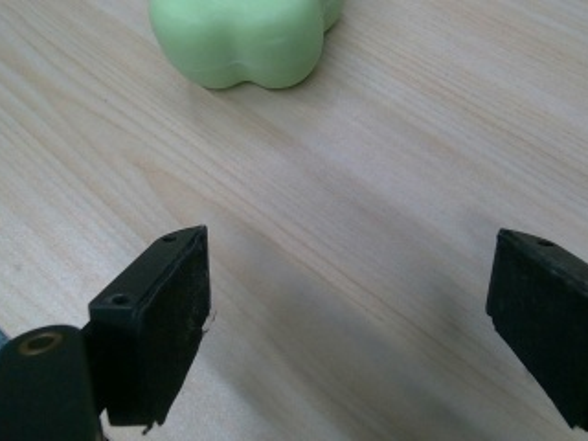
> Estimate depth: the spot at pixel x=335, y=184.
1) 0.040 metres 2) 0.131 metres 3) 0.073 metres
2) 0.131 metres
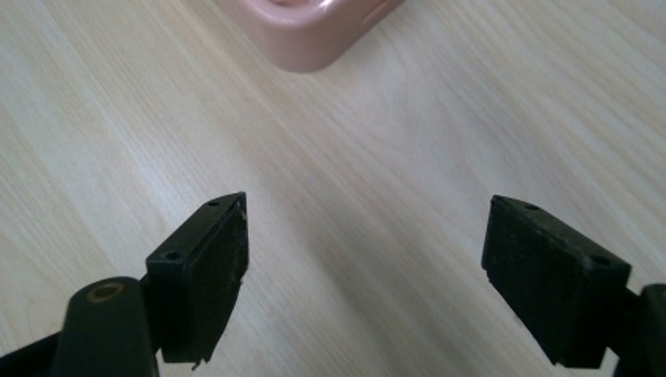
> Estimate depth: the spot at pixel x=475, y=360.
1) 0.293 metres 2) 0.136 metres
2) 0.136 metres
